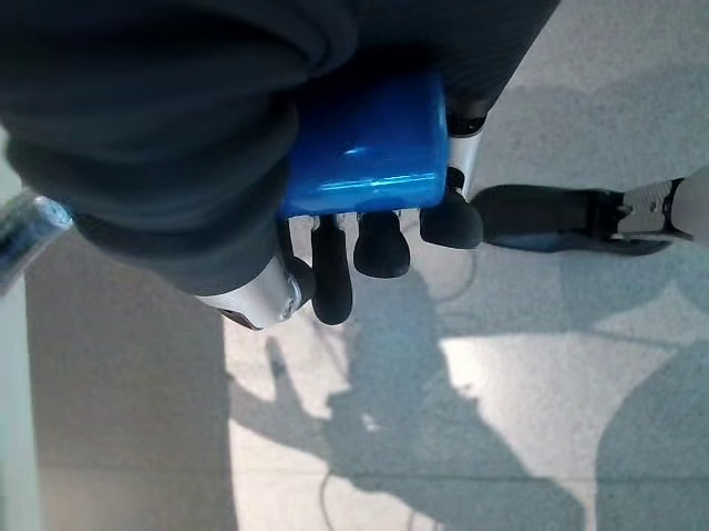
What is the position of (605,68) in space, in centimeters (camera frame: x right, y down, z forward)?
(31.7, -25.5, 41.3)

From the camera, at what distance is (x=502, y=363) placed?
1.437ft

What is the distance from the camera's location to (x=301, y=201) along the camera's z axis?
0.09m

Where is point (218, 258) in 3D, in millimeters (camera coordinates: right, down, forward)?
(-25, -5, 72)

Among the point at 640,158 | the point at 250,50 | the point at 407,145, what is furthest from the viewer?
the point at 640,158

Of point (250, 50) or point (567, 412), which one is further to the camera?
point (567, 412)

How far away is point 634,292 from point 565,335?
0.09 metres

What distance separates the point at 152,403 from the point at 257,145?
1.691ft

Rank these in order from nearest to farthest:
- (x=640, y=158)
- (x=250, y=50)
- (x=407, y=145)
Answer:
(x=250, y=50) → (x=407, y=145) → (x=640, y=158)

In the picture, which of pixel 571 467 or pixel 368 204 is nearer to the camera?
pixel 368 204

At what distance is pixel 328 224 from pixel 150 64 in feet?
0.34

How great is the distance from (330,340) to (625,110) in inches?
17.70

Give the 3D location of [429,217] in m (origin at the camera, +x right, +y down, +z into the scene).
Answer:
(0.033, -0.023, 0.125)

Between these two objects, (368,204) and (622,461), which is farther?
(622,461)

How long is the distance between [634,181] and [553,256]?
0.405 feet

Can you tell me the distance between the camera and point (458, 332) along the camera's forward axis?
17.57 inches

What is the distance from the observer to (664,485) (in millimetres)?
412

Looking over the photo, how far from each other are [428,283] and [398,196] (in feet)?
1.26

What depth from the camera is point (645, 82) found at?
0.40 m

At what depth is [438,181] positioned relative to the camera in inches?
3.20

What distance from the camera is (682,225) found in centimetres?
30.6

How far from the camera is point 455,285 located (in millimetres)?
448

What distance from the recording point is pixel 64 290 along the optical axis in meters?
0.50
